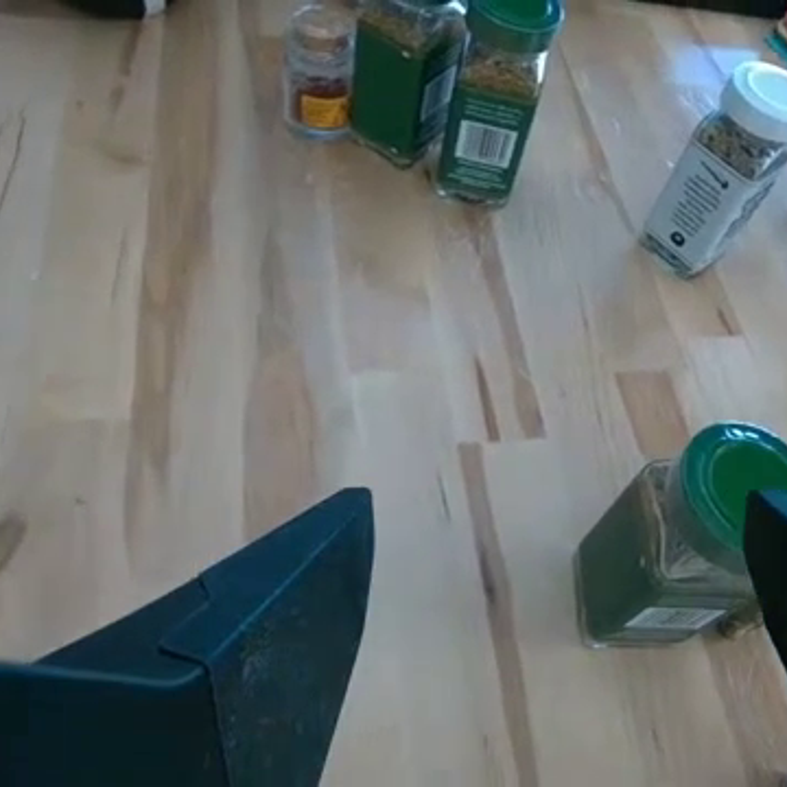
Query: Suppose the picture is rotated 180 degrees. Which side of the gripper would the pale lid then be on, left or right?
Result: left
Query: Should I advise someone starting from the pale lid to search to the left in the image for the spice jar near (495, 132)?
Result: yes
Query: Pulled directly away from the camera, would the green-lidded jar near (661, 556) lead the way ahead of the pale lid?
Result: no
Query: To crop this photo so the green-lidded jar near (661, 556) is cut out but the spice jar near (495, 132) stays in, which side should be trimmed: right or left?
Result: right
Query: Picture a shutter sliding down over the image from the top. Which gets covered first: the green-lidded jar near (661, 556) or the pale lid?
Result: the pale lid
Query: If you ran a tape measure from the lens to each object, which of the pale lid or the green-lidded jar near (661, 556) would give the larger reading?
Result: the pale lid
